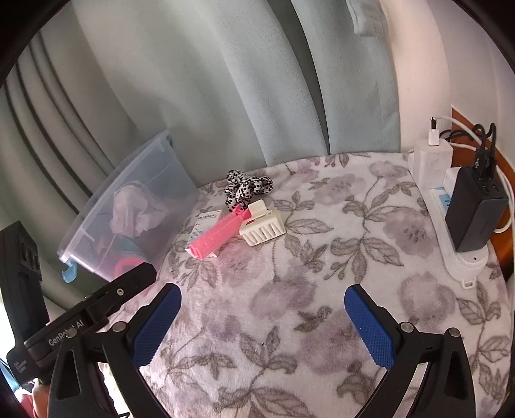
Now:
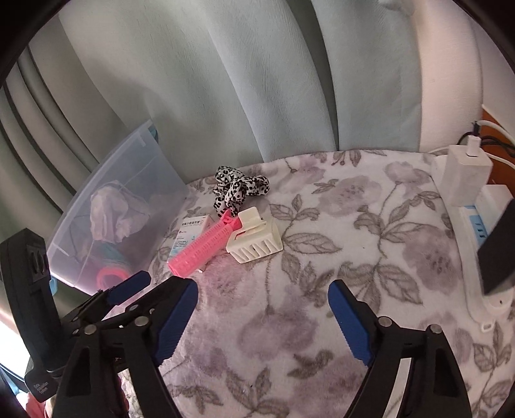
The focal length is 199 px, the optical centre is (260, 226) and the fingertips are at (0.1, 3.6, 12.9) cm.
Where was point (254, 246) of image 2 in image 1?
[262, 229]
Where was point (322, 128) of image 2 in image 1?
[315, 137]
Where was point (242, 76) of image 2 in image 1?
[249, 93]
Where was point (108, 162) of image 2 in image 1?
[132, 163]
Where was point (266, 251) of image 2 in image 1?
[272, 234]
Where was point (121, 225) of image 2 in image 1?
[141, 220]
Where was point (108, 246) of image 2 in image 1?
[127, 239]
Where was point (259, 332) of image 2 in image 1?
[268, 297]
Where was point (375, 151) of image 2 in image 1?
[360, 153]
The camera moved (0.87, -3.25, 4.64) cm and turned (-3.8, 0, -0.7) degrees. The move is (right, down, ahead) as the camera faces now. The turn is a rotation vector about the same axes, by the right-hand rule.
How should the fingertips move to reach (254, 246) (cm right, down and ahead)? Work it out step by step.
In image 1: (262, 229)
Lens distortion: small
With the camera's turn undone = (262, 229) rotated by (3.8, 0, 0.7) degrees = (262, 216)
Disparity in y = 216 - 246 = -30 px
Pixels from centre = 216 - 226 = -10 px
Depth = (focal length * move down - pixels from centre * move ahead) / disparity = (199 * (-3.25) - (-10) * 4.64) / (-30) = (-646.75 - (-46.4)) / (-30) = -600.35 / (-30) = 20.0 cm
Right of the camera = (x - centre x) * depth / focal length = (254 - 260) * 20.0 / 199 = -0.6 cm
Down from the camera = (y - centre y) * depth / focal length = (246 - 226) * 20.0 / 199 = 2.0 cm
From the fingertips = (right, down, depth) - fingertips = (-0.6, 2.0, 20.0) - (0.1, 3.6, 12.9) = (-0.7, -1.6, 7.1) cm
Between the fingers? no
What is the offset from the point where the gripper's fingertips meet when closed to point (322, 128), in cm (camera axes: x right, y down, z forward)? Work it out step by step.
In image 1: (315, 137)
Lens distortion: too large to triangulate
Depth: about 22.0 cm
Right of the camera: about 7.8 cm
Down from the camera: about -12.3 cm
From the fingertips = (right, down, depth) - fingertips = (7.8, -12.3, 22.0) - (0.1, 3.6, 12.9) = (7.7, -15.9, 9.1) cm
Between the fingers? no
